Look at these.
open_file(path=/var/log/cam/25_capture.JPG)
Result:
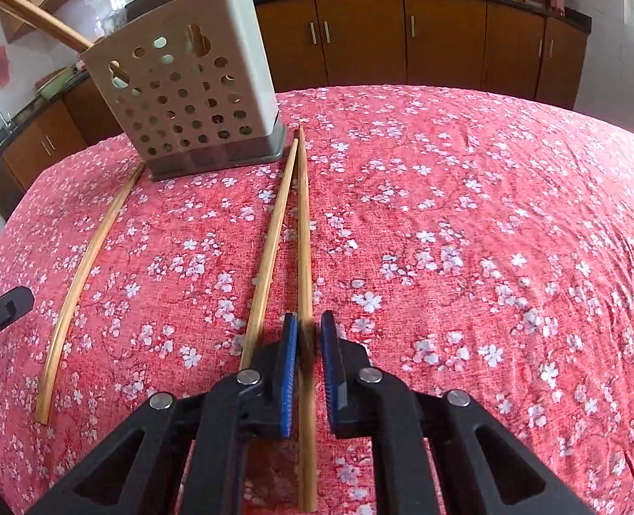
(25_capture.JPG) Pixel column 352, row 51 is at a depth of 1.01m.
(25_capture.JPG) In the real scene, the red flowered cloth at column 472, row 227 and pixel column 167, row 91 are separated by 0.22m, point to point.
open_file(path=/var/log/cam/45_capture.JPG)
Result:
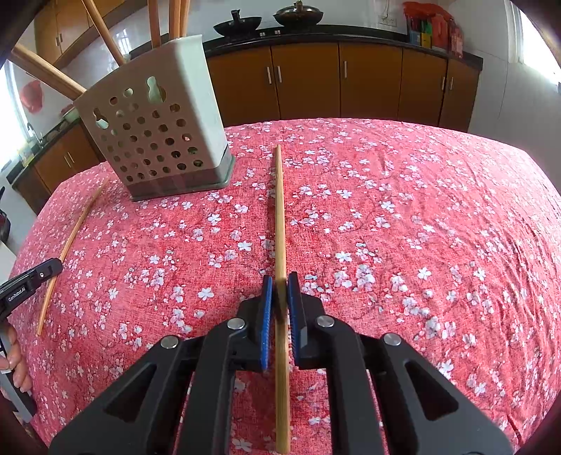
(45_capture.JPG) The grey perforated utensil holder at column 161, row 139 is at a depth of 0.16m.
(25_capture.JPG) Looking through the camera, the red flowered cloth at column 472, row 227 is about 0.15m away.
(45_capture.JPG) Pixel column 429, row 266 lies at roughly 0.12m from the camera.
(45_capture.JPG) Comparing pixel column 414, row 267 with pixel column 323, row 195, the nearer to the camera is pixel column 414, row 267.
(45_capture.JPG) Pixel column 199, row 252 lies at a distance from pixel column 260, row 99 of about 1.24m.
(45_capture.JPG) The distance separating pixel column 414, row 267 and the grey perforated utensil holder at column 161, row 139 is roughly 0.22m.
